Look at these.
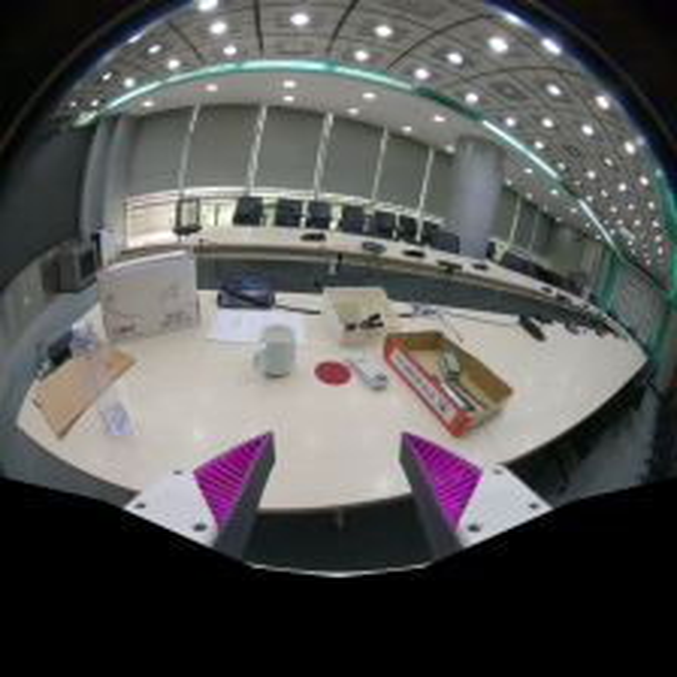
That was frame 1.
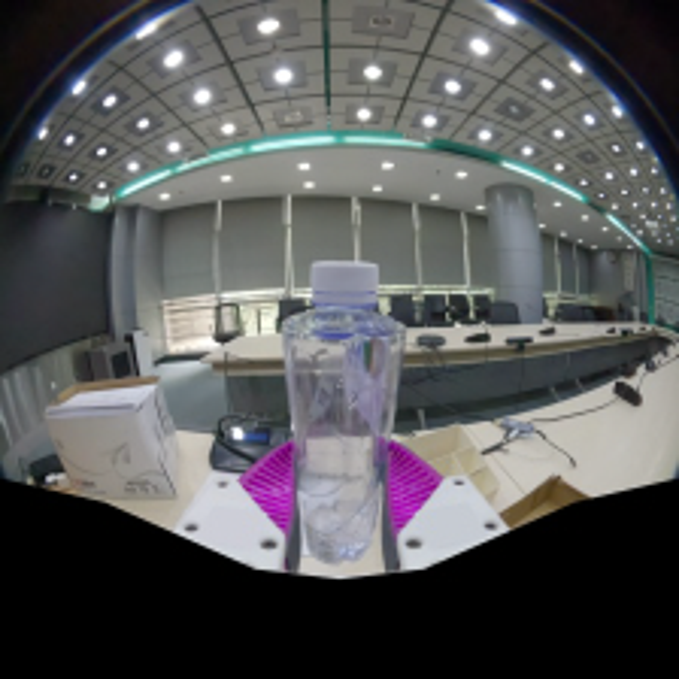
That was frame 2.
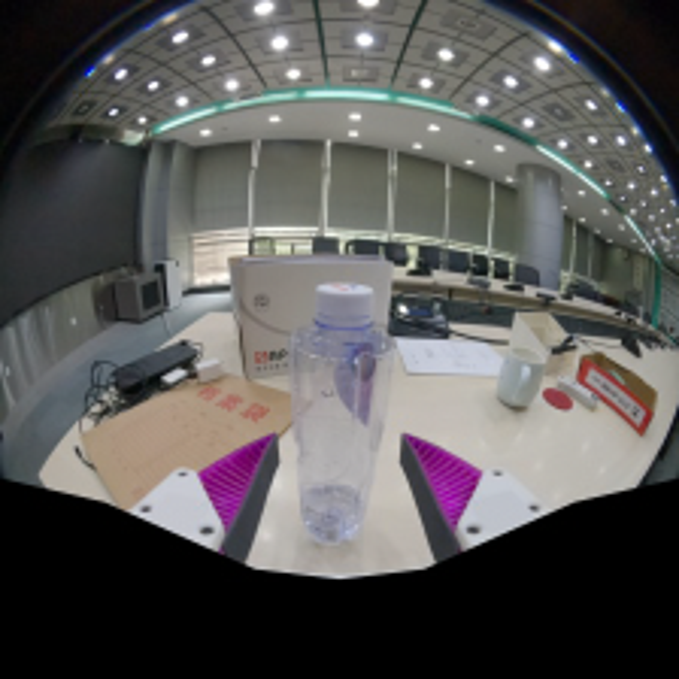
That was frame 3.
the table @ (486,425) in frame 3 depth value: 38 centimeters
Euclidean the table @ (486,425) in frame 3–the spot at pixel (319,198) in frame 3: 513 centimeters
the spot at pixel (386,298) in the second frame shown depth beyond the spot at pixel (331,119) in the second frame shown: 328 centimeters
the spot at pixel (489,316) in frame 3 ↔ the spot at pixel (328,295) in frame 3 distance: 246 centimeters
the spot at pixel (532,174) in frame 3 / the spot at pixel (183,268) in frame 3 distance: 665 centimeters
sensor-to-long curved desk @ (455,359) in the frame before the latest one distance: 166 centimeters
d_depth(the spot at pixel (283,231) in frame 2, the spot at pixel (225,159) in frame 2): 202 centimeters
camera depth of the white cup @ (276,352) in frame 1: 57 centimeters
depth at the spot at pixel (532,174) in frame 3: 302 centimeters
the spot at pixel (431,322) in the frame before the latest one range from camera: 522 centimeters
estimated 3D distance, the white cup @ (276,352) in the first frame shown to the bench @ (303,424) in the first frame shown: 17 centimeters
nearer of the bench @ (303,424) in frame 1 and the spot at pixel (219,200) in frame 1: the bench @ (303,424) in frame 1
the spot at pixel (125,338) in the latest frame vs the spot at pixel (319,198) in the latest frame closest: the spot at pixel (125,338) in the latest frame
